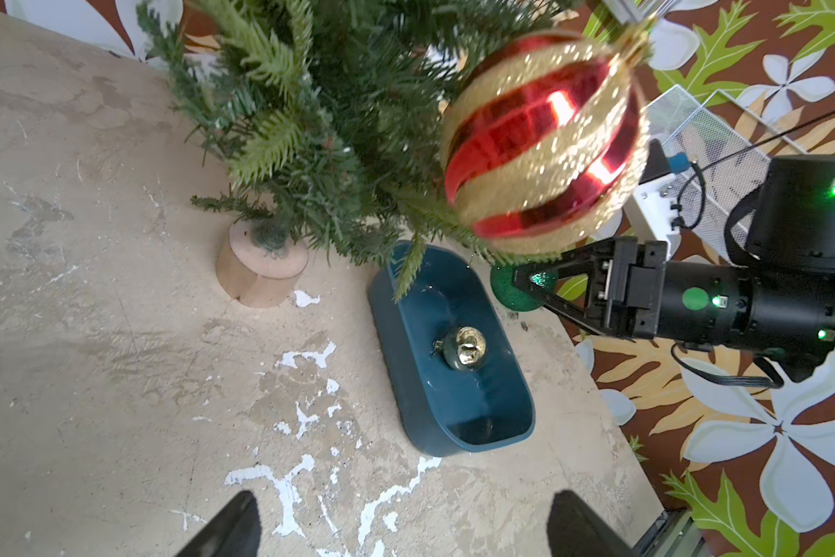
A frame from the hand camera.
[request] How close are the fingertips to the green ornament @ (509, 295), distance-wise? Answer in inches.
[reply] 10 inches
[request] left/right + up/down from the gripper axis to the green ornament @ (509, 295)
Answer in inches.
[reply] 4 inches right, 2 inches down
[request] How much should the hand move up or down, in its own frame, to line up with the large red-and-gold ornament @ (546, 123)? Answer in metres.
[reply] 0.08 metres up
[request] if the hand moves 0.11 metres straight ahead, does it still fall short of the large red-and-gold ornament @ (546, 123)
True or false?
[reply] false
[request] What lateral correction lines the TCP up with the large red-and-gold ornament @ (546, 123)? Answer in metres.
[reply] 0.04 metres right
